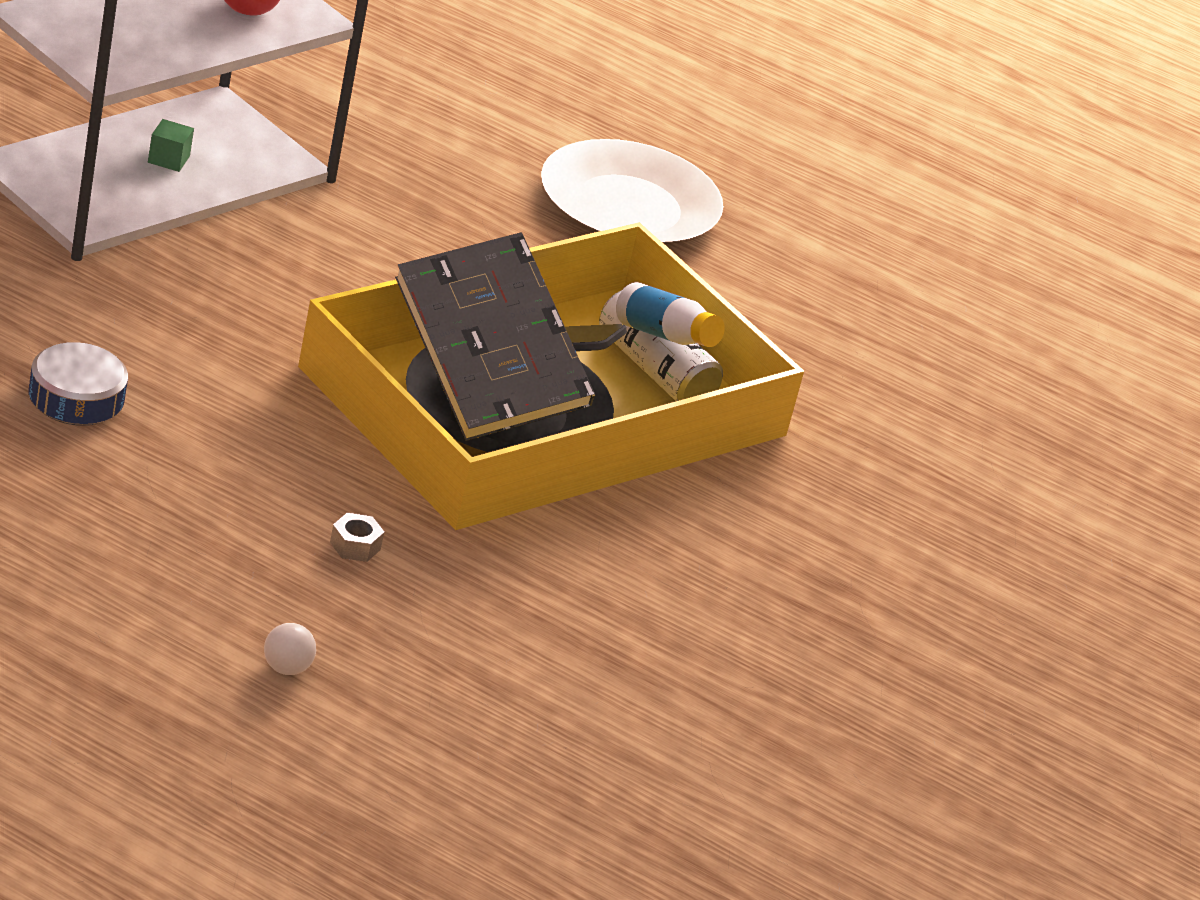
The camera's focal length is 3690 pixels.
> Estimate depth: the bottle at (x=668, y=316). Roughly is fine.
About 3.4 m.
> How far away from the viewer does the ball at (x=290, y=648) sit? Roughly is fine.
About 3.0 m.
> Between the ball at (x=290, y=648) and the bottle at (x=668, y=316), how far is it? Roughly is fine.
About 0.6 m.
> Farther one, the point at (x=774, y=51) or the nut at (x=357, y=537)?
The point at (x=774, y=51).
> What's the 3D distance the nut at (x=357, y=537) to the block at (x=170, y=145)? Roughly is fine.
About 0.6 m.
